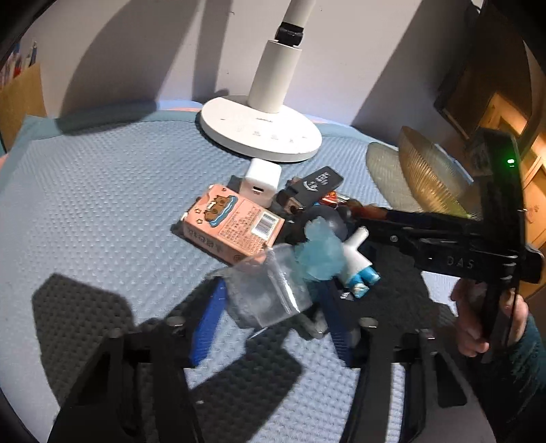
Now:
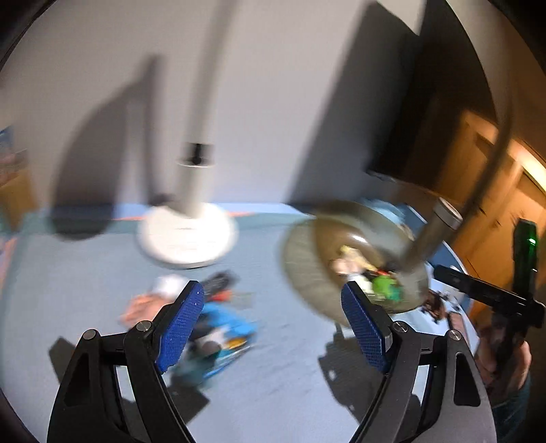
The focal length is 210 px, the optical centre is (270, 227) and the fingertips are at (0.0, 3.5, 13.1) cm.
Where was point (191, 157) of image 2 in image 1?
[279, 39]
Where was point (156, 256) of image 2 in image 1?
[227, 144]
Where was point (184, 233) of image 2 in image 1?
[263, 123]
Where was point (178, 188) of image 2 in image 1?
[259, 71]
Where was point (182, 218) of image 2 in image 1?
[254, 109]
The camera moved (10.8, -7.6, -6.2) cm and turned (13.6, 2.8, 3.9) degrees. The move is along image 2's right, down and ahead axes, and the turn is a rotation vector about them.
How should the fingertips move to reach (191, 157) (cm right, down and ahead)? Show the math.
In image 1: (279, 39)
Lens distortion: too large to triangulate
Depth by eye ≈ 28.6 cm
Right of the camera ≈ -11.8 cm
Down from the camera ≈ -10.5 cm
Offset = (right, down, depth) − fingertips = (-11.8, -10.5, 28.6) − (0.0, 3.5, 13.1) = (-11.8, -14.0, 15.5) cm
Between the fingers? no
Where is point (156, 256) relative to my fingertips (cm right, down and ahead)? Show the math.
In image 1: (227, 144)
Lens distortion: too large to triangulate
Depth by eye ≈ 26.8 cm
Right of the camera ≈ -16.4 cm
Down from the camera ≈ 4.2 cm
Offset = (right, down, depth) − fingertips = (-16.4, 4.2, 26.8) − (0.0, 3.5, 13.1) = (-16.4, 0.7, 13.7) cm
Between the fingers? no
